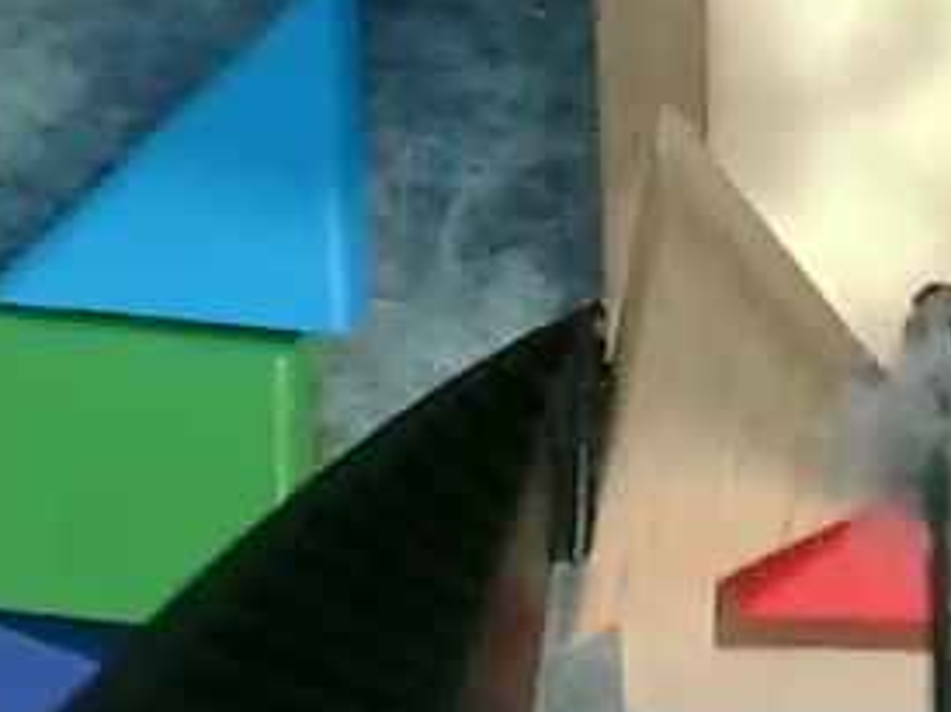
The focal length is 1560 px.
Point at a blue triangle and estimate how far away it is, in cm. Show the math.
Position in the image: (234, 217)
Endpoints: (163, 123), (350, 323)
Apparent size = √((350 - 163)² + (323 - 123)²) = 274 px
Actual size ≈ 2.4 cm
Distance from the camera = focal length · actual size / apparent size = 1560 · 2.4 / 274 = 13.7 cm
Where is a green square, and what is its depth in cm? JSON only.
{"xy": [109, 446], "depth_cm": 14.8}
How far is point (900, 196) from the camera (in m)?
0.141
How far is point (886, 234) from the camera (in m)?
0.142
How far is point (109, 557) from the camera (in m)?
0.153
